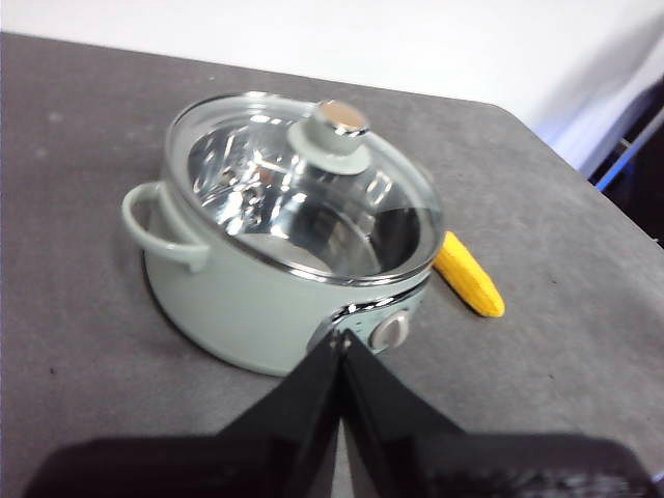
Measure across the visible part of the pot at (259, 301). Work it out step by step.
Physical size ≈ 27.1 cm
Edges: (146, 271), (433, 182)
Size in the image = √((433 - 146)² + (271 - 182)²) = 300 px
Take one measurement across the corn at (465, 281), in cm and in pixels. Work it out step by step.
Physical size ≈ 4.3 cm
Edges: (455, 291), (482, 267)
Size in the image = √((482 - 455)² + (291 - 267)²) = 36 px
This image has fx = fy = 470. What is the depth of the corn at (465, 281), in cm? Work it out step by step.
Distance = focal length · physical size / size in the image = 470 · 4.3 / 36 = 56.1 cm
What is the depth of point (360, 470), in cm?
9.7
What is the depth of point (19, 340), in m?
0.35
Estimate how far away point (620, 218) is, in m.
0.91
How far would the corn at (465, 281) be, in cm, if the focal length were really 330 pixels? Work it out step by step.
Distance = focal length · physical size / size in the image = 330 · 4.3 / 36 = 39.4 cm
